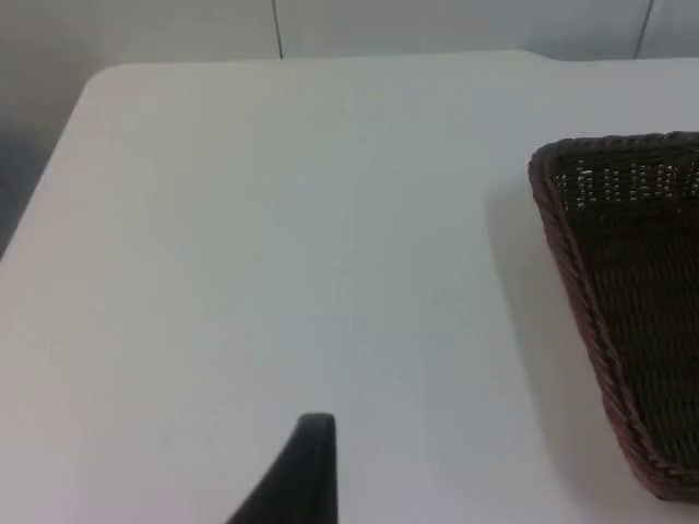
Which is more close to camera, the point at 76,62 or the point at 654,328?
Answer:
The point at 654,328
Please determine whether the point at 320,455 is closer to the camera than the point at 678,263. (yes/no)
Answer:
Yes
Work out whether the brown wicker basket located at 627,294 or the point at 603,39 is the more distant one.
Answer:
The point at 603,39
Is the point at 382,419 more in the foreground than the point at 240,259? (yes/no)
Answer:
Yes
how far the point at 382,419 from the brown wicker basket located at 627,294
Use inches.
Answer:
About 8.2 inches
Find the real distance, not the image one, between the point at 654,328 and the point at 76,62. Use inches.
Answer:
About 26.0 inches
